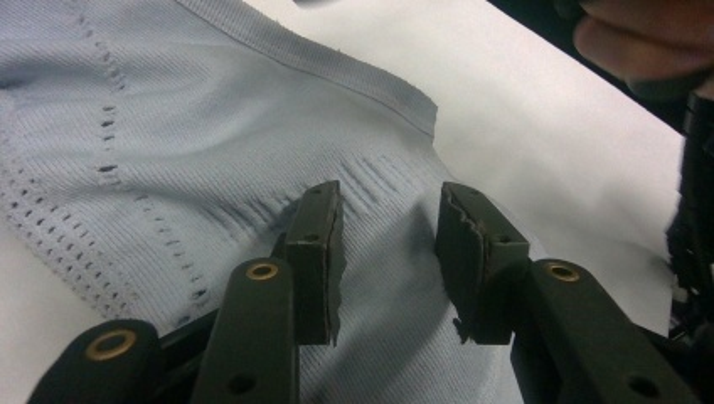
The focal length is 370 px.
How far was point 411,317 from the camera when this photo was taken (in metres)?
0.101

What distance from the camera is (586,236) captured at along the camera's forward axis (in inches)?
8.64

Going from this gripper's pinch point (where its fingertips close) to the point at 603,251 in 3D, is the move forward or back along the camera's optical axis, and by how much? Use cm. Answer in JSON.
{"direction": "forward", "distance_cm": 10.3}

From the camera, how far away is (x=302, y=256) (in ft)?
0.245

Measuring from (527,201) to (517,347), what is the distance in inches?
6.61

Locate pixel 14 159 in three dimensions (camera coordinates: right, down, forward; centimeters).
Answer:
(-9.6, -1.2, 10.2)

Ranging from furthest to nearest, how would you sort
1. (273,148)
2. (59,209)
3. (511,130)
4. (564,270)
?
(511,130) → (273,148) → (59,209) → (564,270)

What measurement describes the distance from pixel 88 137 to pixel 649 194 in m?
0.337

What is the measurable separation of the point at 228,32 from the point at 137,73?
35mm

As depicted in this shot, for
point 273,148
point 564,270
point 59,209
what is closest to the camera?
point 564,270

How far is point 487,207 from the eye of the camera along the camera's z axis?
0.289ft

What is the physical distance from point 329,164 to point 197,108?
0.050 meters

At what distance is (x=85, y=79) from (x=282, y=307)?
11.8 centimetres

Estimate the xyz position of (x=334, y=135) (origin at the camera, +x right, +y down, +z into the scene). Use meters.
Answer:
(-0.008, -0.023, 0.125)

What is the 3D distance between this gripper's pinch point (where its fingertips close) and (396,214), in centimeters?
0.5

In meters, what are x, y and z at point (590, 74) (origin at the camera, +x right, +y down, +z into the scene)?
(0.226, -0.124, 0.352)

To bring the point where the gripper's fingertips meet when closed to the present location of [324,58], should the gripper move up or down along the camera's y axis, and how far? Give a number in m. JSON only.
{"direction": "up", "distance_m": 0.060}

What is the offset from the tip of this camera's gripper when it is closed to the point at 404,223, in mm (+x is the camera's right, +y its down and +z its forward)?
(5, -1, 1)

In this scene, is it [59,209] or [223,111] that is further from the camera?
[223,111]

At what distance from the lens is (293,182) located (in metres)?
0.122

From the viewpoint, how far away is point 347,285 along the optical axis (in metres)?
0.108

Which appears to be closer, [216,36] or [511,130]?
[216,36]

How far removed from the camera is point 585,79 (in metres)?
0.342

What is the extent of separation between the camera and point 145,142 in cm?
11.6

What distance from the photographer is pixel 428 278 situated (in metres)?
0.108

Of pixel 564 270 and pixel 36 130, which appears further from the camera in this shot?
pixel 36 130

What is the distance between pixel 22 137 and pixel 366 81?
0.361ft
